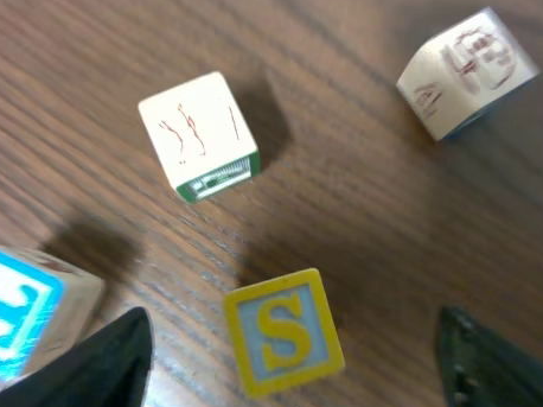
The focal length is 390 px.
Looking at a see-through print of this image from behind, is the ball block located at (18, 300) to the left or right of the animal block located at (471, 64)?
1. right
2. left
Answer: 1
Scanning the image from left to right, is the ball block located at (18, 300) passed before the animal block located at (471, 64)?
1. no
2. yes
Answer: 2
